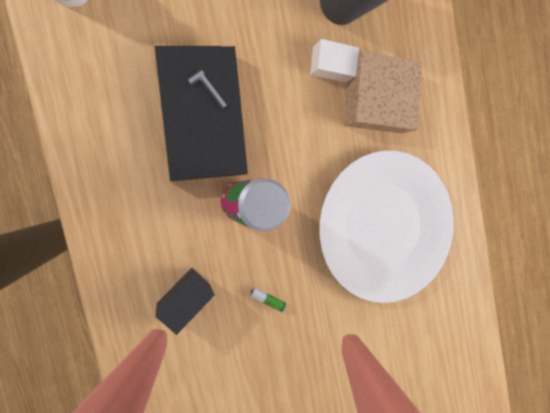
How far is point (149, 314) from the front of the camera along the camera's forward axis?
1.538 ft

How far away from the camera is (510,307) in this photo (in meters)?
1.663

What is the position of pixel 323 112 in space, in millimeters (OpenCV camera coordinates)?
(67, -130, 522)

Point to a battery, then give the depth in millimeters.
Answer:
[267,298], 496 millimeters

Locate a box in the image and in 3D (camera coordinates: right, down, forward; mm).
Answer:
[184, 301], at (-103, 108, 426)

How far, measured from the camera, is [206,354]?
49.1 centimetres

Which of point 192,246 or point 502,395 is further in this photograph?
point 502,395

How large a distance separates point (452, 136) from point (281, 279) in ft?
1.127

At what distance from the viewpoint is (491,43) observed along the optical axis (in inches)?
62.03

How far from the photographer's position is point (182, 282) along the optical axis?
45.0cm

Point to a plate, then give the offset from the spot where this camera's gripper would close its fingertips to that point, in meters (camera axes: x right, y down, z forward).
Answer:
(386, 226), offset (0.170, -0.019, 0.416)

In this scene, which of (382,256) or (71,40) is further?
(382,256)

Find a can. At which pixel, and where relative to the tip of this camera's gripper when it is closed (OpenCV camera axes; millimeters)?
(257,204), offset (-10, -51, 228)

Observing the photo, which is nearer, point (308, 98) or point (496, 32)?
point (308, 98)

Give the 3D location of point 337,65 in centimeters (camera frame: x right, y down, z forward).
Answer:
(8.2, -18.4, 49.4)

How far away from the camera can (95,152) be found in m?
0.445

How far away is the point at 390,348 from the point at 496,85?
1.469 metres

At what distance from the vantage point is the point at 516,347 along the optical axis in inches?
66.20

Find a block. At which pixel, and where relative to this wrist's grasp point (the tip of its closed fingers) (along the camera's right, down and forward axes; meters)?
[334, 60], offset (0.085, -0.239, 0.357)

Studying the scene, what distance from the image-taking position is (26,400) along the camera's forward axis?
3.786ft

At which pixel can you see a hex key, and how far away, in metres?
[208,86], 0.440 metres

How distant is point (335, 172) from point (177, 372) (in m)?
0.338

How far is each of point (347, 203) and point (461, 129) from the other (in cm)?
22.7
